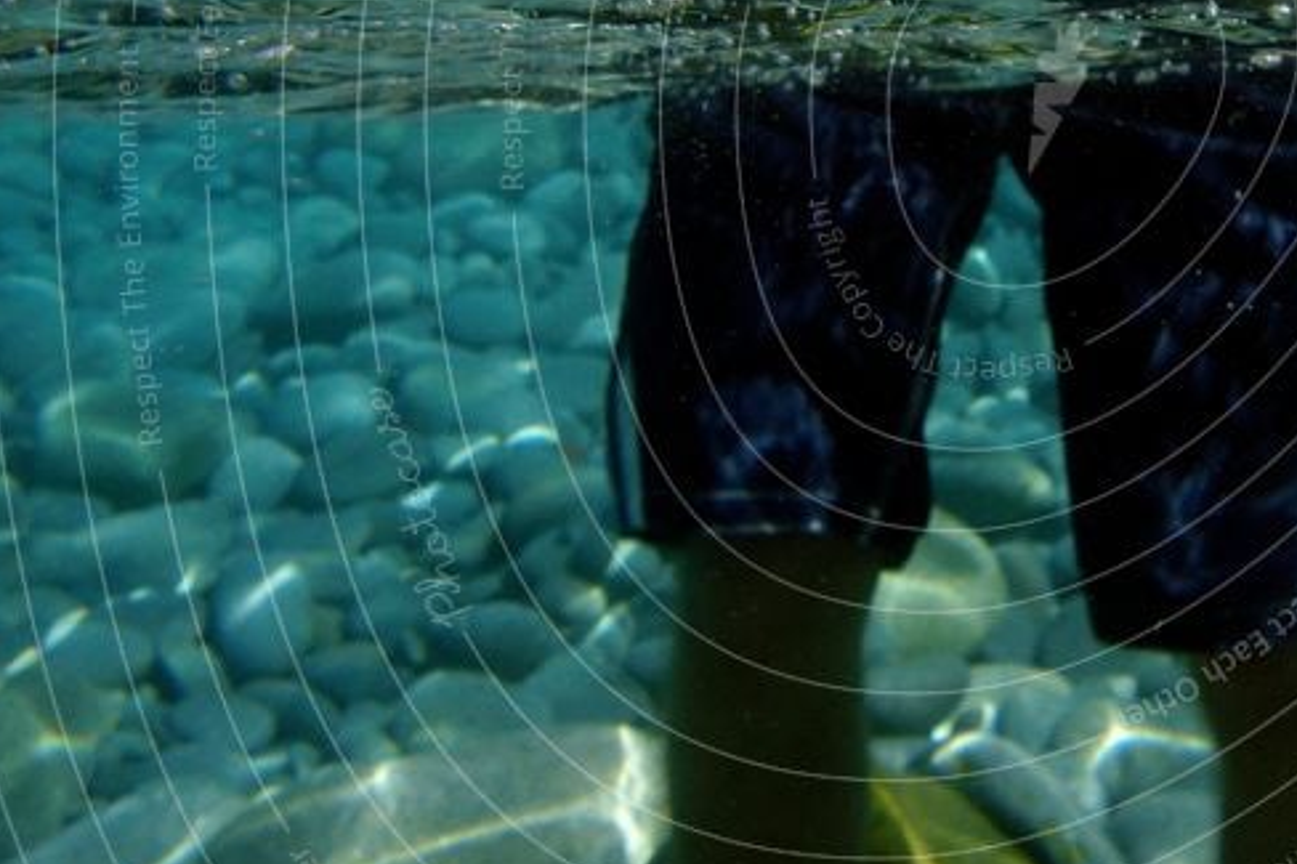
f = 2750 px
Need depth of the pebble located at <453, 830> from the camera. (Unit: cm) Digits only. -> 119.4
